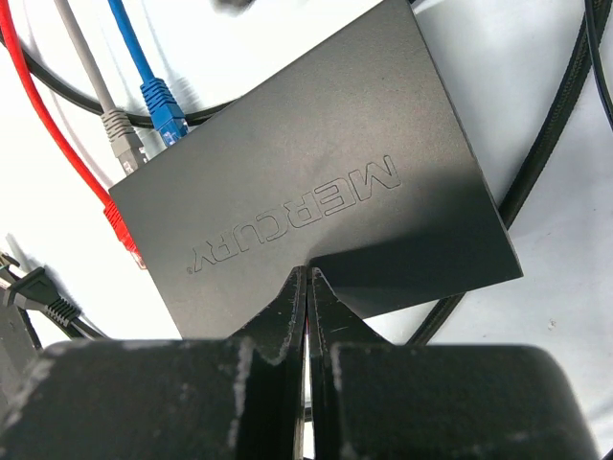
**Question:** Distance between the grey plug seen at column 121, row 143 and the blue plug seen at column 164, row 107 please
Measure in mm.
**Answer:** approx. 36 mm

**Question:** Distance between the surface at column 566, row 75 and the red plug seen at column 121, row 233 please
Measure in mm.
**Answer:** approx. 215 mm

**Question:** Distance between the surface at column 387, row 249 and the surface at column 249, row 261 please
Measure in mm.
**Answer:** approx. 62 mm

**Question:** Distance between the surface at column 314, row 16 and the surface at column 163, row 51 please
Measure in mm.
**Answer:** approx. 82 mm

